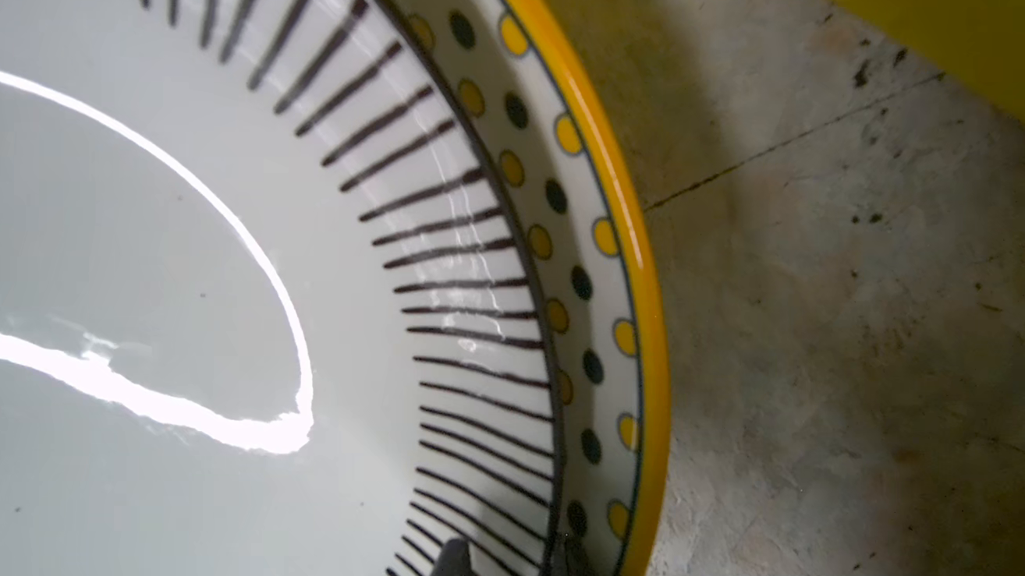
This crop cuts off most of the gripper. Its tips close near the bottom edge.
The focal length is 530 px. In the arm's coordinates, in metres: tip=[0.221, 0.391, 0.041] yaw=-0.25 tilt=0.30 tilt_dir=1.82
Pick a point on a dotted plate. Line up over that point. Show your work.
Dotted plate: at (598, 229)
Going straight down, the gripper lands at: (508, 547)
Offset right in the picture ~ 0.015 m
Offset up in the picture ~ 0.058 m
Picture right, in the arm's axes = (cos(yaw), sin(yaw)) = (cos(-0.25), sin(-0.25)) = (0.969, -0.247)
Picture up, in the arm's axes = (-sin(yaw), cos(yaw)) = (0.247, 0.969)
Move = offset right * picture right + offset up * picture up = 0.015 * (0.969, -0.247) + 0.058 * (0.247, 0.969) = (0.029, 0.052) m
New position = tip + move = (0.221, 0.391) + (0.029, 0.052) = (0.250, 0.443) m
Distance to move = sqrt(0.029**2 + 0.052**2) = 0.060 m
Already lined up (within 0.02 m)? 0.060 >= 0.02, so no
